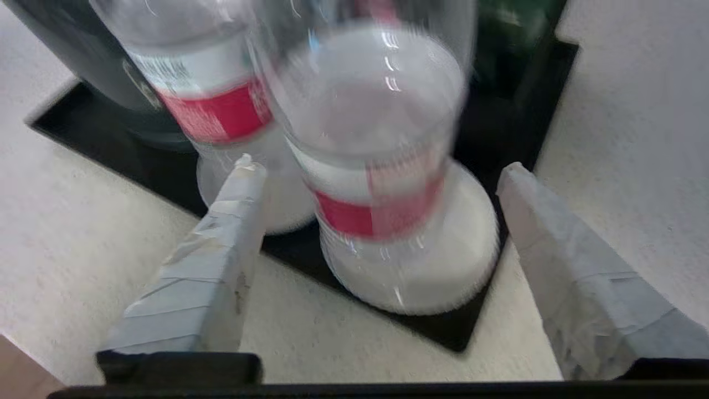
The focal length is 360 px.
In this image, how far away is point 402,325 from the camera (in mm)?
209

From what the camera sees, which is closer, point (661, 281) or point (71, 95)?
point (661, 281)

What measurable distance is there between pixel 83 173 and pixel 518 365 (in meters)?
0.302

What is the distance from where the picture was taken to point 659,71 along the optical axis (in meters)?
0.277

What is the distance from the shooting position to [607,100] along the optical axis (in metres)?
0.271

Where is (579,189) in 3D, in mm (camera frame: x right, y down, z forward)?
(153, -7, 240)

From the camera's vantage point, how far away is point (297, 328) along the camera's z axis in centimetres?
21.5

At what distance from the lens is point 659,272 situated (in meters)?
0.209

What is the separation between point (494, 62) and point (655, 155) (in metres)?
0.131

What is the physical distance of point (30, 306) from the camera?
216mm

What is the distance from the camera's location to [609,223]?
226 mm

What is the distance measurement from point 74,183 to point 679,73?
453 millimetres

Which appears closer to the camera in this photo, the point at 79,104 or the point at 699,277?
the point at 699,277

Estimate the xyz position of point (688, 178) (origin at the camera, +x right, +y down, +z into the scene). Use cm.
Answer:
(22.3, -1.5, 23.4)

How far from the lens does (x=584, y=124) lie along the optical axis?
0.264m

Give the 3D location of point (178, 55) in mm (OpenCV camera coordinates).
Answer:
(-70, -57, 139)

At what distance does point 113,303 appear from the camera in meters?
0.217

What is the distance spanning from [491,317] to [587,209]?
0.100 m

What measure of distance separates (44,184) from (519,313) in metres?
0.313

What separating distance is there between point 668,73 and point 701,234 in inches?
5.44

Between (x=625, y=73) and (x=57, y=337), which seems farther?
(x=625, y=73)
